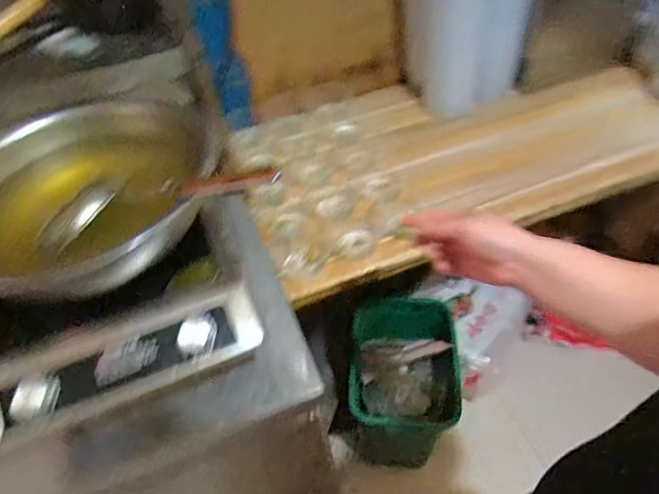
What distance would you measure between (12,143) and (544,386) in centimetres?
134.2

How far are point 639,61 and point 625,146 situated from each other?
16.56 inches

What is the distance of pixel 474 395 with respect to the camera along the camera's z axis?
1344 mm

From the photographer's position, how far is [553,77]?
4.104 feet

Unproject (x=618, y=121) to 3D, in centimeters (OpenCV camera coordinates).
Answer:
(64.1, -27.8, 107.6)

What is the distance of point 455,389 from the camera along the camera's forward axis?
1.240 m

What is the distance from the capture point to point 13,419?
1.811ft

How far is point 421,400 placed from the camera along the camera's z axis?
122.7cm

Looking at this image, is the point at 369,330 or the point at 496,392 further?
the point at 496,392

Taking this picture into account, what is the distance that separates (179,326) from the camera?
1.994 feet

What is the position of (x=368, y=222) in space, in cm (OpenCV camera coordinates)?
(7.7, -4.8, 94.6)

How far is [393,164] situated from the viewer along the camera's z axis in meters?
1.156

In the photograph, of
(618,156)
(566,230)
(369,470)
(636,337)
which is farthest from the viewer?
(566,230)

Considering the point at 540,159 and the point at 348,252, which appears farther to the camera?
the point at 540,159

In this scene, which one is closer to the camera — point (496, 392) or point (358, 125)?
point (358, 125)

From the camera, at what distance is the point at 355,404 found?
3.793 ft

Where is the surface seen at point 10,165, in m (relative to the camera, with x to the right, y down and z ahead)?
(-0.463, -0.119, 0.704)

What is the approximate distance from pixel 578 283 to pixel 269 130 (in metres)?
0.933

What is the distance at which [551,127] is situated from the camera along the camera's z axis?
1154 mm

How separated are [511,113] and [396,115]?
293 mm

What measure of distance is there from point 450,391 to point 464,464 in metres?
0.234

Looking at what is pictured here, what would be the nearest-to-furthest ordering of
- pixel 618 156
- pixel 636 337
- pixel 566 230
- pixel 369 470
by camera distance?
pixel 636 337
pixel 618 156
pixel 369 470
pixel 566 230

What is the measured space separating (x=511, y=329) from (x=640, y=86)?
672mm
